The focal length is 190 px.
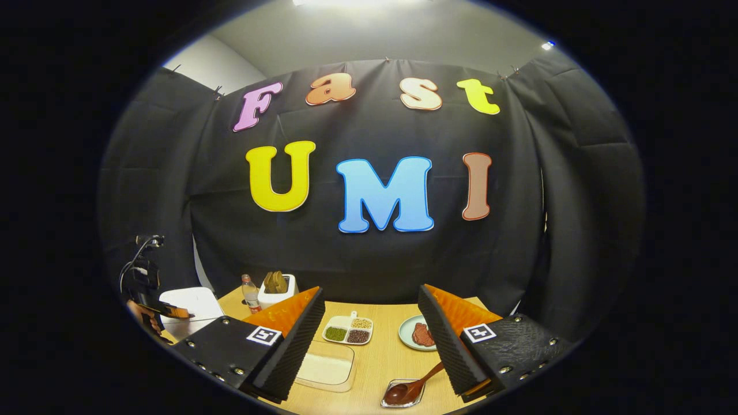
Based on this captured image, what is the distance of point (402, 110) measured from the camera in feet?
2.270

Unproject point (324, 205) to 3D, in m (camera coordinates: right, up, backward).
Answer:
(-0.175, 0.023, -0.705)

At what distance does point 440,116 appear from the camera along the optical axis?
0.683m

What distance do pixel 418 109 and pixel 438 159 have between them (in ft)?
0.910

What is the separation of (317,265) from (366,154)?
538 mm

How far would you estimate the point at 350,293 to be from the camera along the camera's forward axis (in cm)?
70.1

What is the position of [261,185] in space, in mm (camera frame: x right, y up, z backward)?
(-474, 123, -709)

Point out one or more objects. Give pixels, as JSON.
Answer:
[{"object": "chopstick holder", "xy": [387, 402]}, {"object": "clear rice container", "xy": [326, 369]}]

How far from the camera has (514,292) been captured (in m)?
0.601

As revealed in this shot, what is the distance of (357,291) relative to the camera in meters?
0.700

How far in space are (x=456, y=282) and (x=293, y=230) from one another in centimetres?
72.6

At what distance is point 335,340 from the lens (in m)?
0.436

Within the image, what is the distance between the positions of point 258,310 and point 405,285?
0.579 metres

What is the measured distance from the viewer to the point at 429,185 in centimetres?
68.4

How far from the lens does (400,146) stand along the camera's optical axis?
0.692 meters
